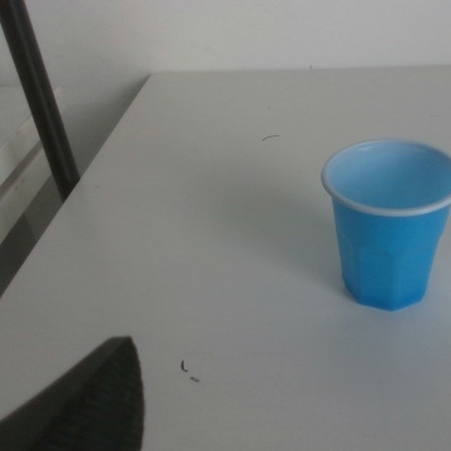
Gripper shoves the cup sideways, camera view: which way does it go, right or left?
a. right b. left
a
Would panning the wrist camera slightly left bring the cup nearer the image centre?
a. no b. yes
a
